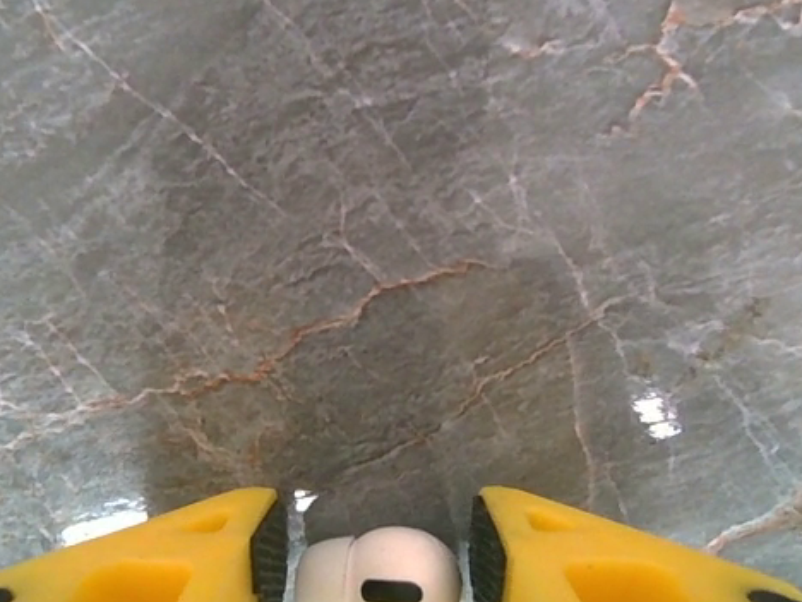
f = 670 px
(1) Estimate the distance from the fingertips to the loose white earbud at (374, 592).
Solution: 0.012 m.
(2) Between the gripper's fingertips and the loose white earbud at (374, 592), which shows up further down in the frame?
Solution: The loose white earbud at (374, 592).
